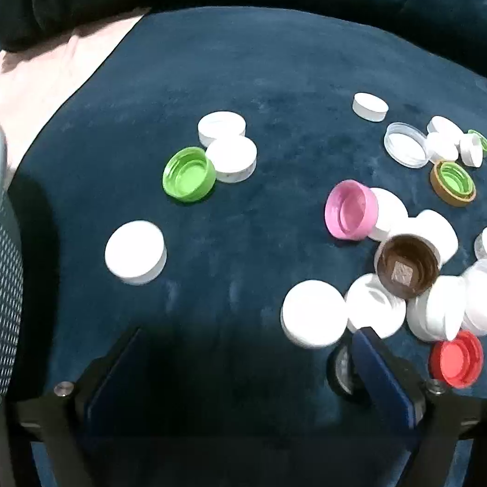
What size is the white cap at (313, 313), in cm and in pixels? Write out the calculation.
Real size ≈ 3.0 cm
Opposite edges: (313, 280), (313, 348)
Size in pixels = 348 - 280 = 68 px
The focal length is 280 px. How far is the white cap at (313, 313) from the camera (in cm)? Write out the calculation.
Distance = focal length × real size / size in pixels = 280 × 3.0 / 68 = 12.4 cm
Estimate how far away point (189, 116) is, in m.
0.19
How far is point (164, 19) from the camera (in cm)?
31.5
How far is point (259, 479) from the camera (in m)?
0.09
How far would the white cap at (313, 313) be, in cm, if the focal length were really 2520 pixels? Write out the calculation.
Distance = focal length × real size / size in pixels = 2520 × 3.0 / 68 = 111.2 cm
